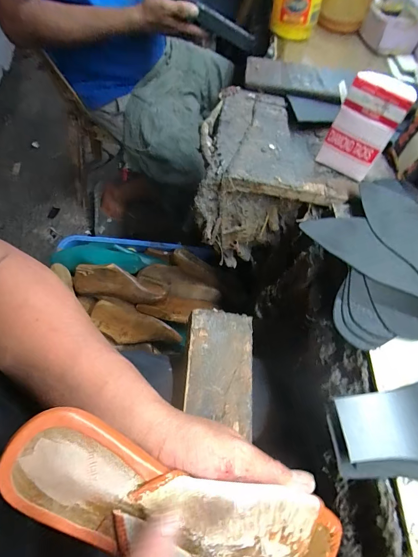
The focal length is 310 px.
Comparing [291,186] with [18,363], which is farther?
[291,186]

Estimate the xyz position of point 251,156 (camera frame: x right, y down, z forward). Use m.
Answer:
(0.062, -0.175, 0.439)

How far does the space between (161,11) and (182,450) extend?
0.786 meters

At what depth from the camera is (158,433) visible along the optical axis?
21.2 cm

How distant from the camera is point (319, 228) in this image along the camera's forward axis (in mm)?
377

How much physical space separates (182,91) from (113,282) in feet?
2.039

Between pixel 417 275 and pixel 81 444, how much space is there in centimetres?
35.3

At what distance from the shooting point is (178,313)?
71.3 centimetres

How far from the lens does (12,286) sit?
10.60 inches

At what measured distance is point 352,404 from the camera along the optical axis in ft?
0.862

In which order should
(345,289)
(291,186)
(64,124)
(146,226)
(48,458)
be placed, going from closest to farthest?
(48,458), (345,289), (291,186), (146,226), (64,124)

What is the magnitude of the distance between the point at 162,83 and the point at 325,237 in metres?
0.709

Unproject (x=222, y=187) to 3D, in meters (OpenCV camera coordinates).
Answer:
(0.020, -0.124, 0.418)

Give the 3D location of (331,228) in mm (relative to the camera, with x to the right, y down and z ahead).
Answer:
(151, -61, 372)

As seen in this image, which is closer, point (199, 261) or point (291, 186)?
point (291, 186)

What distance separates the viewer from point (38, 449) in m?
0.179

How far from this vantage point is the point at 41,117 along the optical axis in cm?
144.5

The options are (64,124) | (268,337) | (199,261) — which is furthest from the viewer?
(64,124)

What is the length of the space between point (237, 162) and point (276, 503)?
38.5cm

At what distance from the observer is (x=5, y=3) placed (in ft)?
1.988

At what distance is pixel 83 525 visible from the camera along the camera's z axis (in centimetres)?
18.0

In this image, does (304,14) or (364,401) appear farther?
(304,14)

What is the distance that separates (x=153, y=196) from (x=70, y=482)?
922mm
